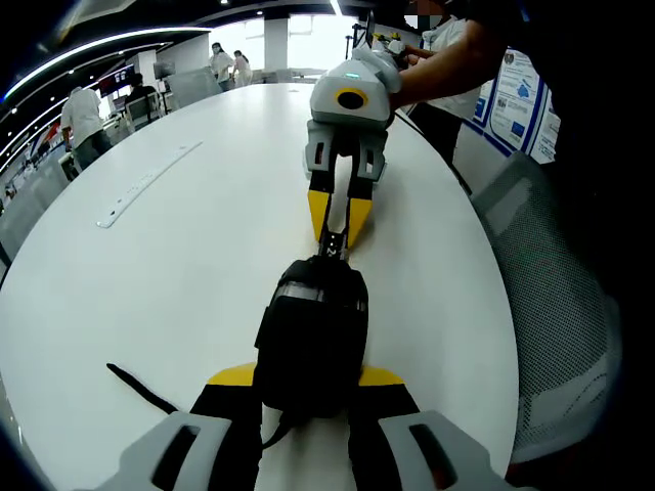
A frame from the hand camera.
* **lens-to-point (330, 166) distance (millimetres):** 207
* **point (268, 428) observed depth (millimetres):** 117
* **point (235, 85) or point (209, 136) in front:** point (209, 136)
* **further back: point (434, 332) or point (361, 253):** point (361, 253)
* **point (212, 257) camera distance (millimetres):** 204
